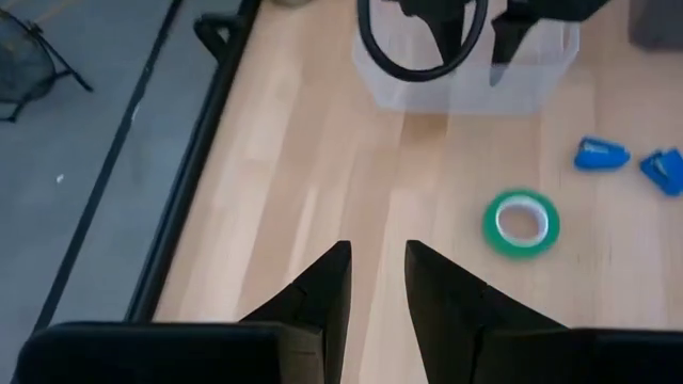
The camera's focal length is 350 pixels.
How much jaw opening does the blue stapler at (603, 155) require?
It's about 2.9 cm across.

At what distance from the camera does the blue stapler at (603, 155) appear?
Close to 30.9 cm.

